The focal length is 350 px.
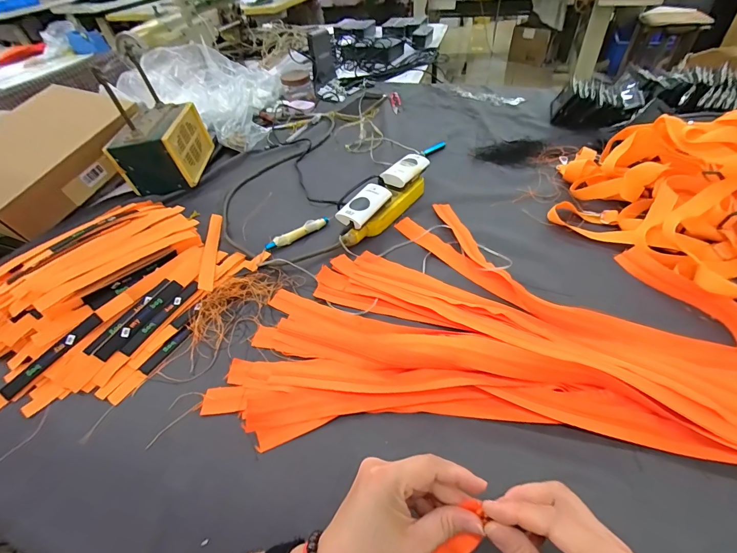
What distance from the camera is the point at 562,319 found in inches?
17.76

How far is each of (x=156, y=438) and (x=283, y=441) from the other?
0.484 feet

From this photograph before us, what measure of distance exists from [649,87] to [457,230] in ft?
1.929

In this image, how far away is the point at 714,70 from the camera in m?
0.734

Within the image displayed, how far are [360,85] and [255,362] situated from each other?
93.1cm

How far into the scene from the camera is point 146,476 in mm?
367

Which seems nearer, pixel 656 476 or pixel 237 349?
pixel 656 476

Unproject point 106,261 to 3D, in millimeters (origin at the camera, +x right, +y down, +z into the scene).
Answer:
(-393, -22, 526)

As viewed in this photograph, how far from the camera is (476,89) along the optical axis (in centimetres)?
92.8

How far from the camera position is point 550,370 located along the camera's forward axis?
393 mm

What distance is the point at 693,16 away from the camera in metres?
1.872

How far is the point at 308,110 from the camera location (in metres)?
0.974

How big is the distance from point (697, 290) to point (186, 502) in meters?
0.647

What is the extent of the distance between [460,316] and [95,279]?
521 mm

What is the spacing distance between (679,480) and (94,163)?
1.054 m

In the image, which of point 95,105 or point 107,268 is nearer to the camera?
point 107,268

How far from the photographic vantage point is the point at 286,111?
3.209 feet

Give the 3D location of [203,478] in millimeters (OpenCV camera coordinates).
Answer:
(-173, 211, 366)

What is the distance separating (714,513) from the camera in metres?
0.309

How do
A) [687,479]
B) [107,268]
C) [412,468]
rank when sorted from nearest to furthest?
[412,468]
[687,479]
[107,268]

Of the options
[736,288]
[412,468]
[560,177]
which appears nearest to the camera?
[412,468]

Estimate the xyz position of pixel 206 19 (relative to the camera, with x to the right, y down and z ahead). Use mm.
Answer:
(-575, -908, 1238)
